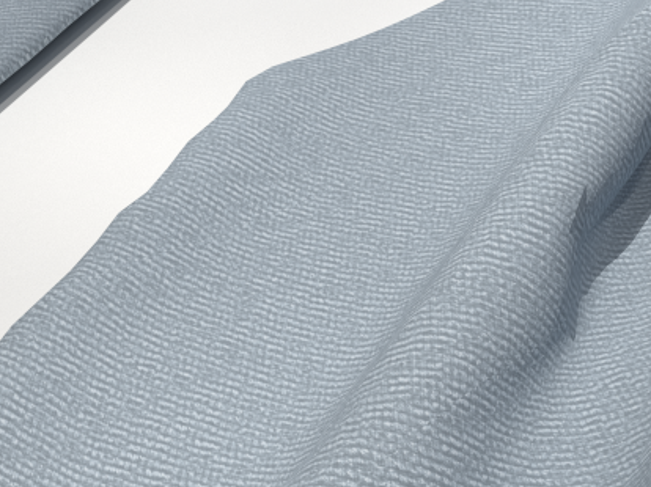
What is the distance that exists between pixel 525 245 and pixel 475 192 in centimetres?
26

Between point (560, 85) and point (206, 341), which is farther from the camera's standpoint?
point (560, 85)

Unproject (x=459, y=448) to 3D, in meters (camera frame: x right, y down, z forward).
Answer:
(0.12, 0.18, 1.21)

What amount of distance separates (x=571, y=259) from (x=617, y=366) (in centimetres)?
11

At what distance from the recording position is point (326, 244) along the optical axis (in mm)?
1568

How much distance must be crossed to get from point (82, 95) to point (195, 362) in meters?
0.67

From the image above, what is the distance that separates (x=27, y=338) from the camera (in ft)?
4.87

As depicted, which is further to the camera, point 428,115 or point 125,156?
point 125,156

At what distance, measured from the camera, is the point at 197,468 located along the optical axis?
1.35 m

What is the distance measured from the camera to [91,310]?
151 centimetres

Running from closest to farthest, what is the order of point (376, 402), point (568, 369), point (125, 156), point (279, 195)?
point (376, 402) → point (568, 369) → point (279, 195) → point (125, 156)

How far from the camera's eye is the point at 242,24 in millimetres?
2049

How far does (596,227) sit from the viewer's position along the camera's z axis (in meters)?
1.43

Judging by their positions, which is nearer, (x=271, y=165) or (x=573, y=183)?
(x=573, y=183)

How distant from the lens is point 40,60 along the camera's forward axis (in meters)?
2.11

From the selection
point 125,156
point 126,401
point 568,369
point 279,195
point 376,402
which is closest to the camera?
point 376,402

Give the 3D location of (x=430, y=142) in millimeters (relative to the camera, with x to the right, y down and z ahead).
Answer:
(125, -120, 1667)

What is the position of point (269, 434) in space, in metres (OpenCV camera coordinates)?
(-0.05, 0.19, 1.36)

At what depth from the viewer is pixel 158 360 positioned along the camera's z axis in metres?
1.47

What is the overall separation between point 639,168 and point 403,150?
0.29 m

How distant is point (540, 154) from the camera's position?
1.39 meters

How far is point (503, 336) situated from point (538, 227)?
12 cm

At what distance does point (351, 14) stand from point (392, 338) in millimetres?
785
